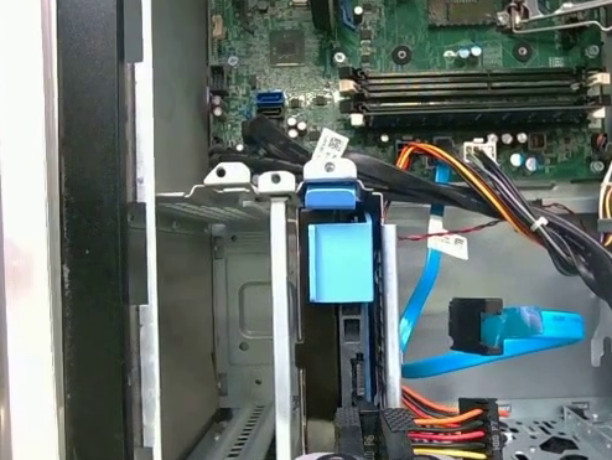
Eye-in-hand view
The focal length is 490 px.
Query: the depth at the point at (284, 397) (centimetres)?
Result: ~16.6 centimetres
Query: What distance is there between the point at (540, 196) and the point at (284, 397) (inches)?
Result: ~8.8 inches
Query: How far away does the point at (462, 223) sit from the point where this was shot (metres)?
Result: ~0.260 metres
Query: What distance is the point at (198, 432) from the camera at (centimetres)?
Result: ~25.9 centimetres
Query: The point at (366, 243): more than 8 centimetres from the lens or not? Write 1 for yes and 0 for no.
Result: 1
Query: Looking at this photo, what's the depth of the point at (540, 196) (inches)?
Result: ~12.0 inches
